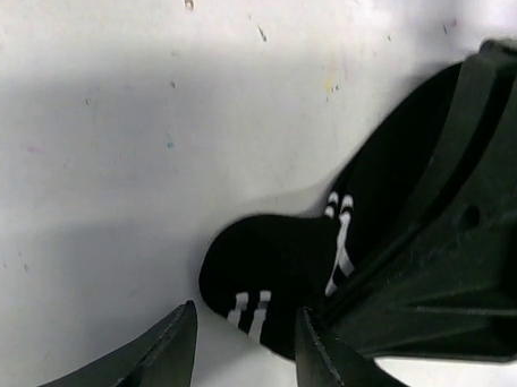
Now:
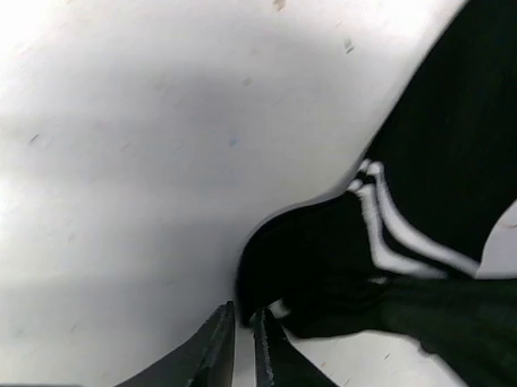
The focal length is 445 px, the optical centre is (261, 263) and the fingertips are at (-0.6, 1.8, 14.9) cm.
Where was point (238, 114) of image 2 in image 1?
[170, 117]
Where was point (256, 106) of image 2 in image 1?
[187, 107]
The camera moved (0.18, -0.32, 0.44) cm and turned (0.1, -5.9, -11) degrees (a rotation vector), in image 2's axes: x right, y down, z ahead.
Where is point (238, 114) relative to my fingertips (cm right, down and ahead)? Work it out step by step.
Same point in image 1: (170, 117)
Lens distortion: small
Without the rotation = (170, 117) rotated by (-0.1, 5.9, 11) degrees = (246, 110)
Parallax in x = 246 − 238 = 8 px, too small to triangulate
Estimated depth ≈ 13.0 cm
Right of the camera = (x − centre x) × depth ÷ focal length = (238 − 261) × 13.0 ÷ 445 = -0.7 cm
Down from the camera = (y − centre y) × depth ÷ focal length = (114 − 263) × 13.0 ÷ 445 = -4.4 cm
From the fingertips = (right, down, depth) − fingertips = (-0.7, -4.4, 13.0) − (-0.6, 1.8, 14.9) = (-0.1, -6.2, -1.9) cm
Between the fingers? no
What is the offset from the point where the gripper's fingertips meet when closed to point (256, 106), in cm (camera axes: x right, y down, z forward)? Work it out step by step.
Same point in image 1: (187, 107)
Lens distortion: small
Without the rotation = (187, 107) rotated by (-0.1, 5.9, 11) degrees = (264, 102)
Parallax in x = 264 − 256 = 8 px, too small to triangulate
Estimated depth ≈ 13.2 cm
Right of the camera = (x − centre x) × depth ÷ focal length = (256 − 261) × 13.2 ÷ 445 = -0.1 cm
Down from the camera = (y − centre y) × depth ÷ focal length = (106 − 263) × 13.2 ÷ 445 = -4.7 cm
From the fingertips = (right, down, depth) − fingertips = (-0.1, -4.7, 13.2) − (-0.6, 1.8, 14.9) = (0.5, -6.5, -1.7) cm
Between the fingers? no
